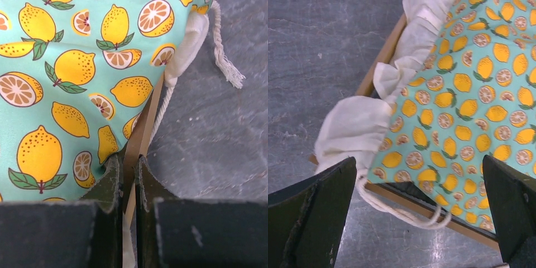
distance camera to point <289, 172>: 369 millimeters
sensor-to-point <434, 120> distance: 241 millimeters
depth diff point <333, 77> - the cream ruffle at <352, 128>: 145 millimeters
